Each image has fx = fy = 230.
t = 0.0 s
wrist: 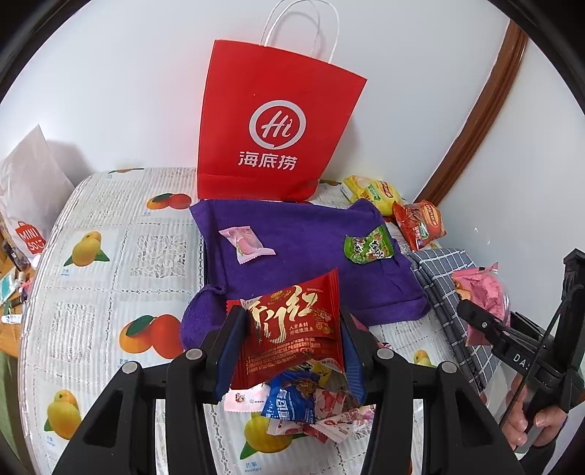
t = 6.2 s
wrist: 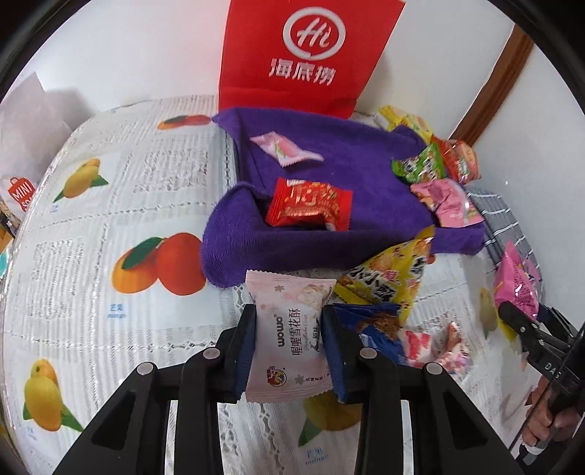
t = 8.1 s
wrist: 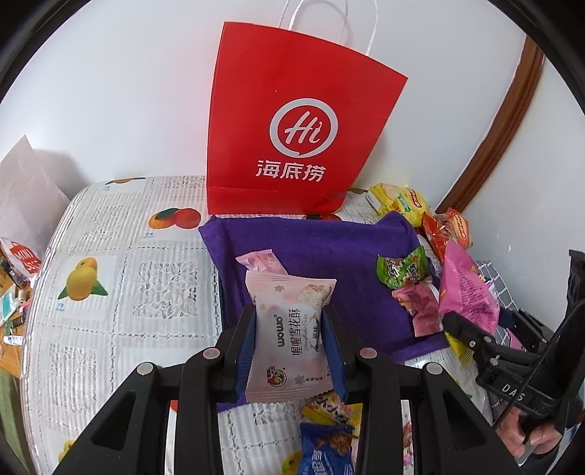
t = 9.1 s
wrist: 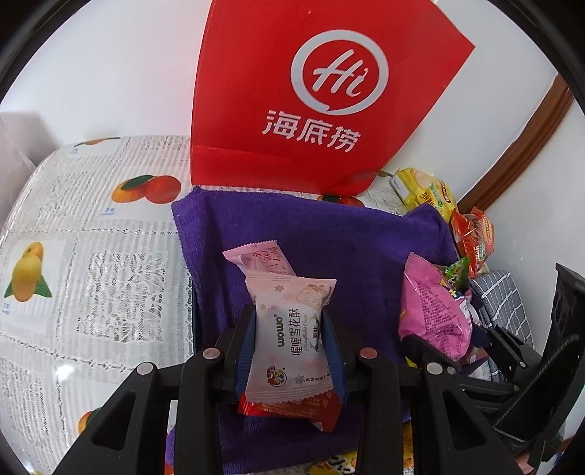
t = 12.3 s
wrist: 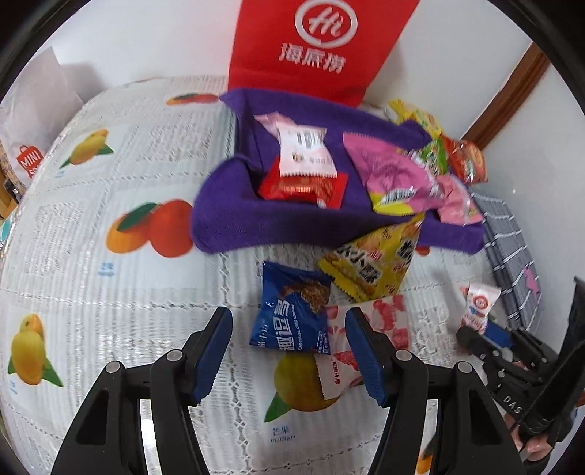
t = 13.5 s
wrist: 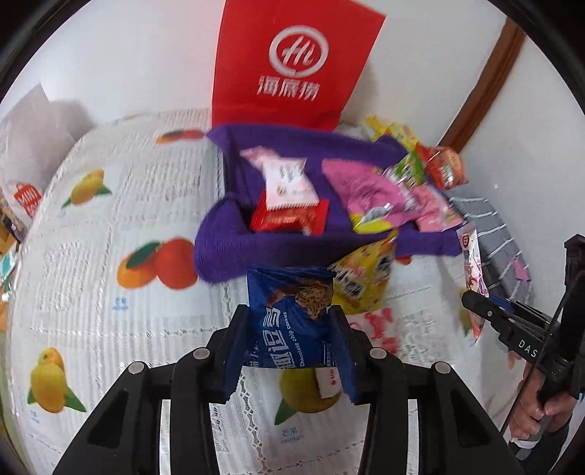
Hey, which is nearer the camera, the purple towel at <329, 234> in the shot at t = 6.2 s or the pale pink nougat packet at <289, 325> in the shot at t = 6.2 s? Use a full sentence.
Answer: Checking the purple towel at <329, 234> in the shot at t = 6.2 s against the pale pink nougat packet at <289, 325> in the shot at t = 6.2 s, the one with less depth is the pale pink nougat packet.
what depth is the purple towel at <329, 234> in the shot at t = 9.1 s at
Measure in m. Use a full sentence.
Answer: The distance from the camera to the purple towel at <329, 234> in the shot at t = 9.1 s is 0.228m.
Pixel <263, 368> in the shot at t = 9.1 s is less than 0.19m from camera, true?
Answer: yes
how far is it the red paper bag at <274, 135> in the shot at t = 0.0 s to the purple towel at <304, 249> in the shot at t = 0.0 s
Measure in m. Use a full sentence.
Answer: Going straight from the red paper bag at <274, 135> in the shot at t = 0.0 s to the purple towel at <304, 249> in the shot at t = 0.0 s covers 0.183m.
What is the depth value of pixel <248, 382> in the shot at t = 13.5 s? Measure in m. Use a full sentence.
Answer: The distance between the camera and pixel <248, 382> in the shot at t = 13.5 s comes out to 0.144m.
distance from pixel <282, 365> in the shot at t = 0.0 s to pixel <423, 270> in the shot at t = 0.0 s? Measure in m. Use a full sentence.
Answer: The estimated distance from pixel <423, 270> in the shot at t = 0.0 s to pixel <282, 365> in the shot at t = 0.0 s is 0.392m.
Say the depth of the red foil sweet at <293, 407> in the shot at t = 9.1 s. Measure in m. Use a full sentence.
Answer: Relative to the camera, the red foil sweet at <293, 407> in the shot at t = 9.1 s sits at a depth of 0.119m.
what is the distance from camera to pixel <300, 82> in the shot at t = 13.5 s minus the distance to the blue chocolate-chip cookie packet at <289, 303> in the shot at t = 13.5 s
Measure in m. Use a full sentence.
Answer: How much farther pixel <300, 82> in the shot at t = 13.5 s is than the blue chocolate-chip cookie packet at <289, 303> in the shot at t = 13.5 s from the camera: 0.159m.
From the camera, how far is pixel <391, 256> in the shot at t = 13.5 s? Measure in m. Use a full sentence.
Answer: From where the picture was taken, pixel <391, 256> in the shot at t = 13.5 s is about 0.171m away.
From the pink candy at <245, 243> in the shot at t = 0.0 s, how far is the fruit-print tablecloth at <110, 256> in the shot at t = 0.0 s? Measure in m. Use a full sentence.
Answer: From the pink candy at <245, 243> in the shot at t = 0.0 s to the fruit-print tablecloth at <110, 256> in the shot at t = 0.0 s it is 0.202m.
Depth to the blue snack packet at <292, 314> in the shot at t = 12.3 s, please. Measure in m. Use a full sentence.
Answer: In camera coordinates, the blue snack packet at <292, 314> in the shot at t = 12.3 s has a depth of 0.143m.
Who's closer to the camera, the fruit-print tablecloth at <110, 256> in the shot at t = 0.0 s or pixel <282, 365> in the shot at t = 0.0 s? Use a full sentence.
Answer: When the fruit-print tablecloth at <110, 256> in the shot at t = 0.0 s and pixel <282, 365> in the shot at t = 0.0 s are compared by distance to the camera, the closer is pixel <282, 365> in the shot at t = 0.0 s.
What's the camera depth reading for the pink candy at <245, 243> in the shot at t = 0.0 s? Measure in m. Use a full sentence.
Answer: The depth of the pink candy at <245, 243> in the shot at t = 0.0 s is 0.293m.
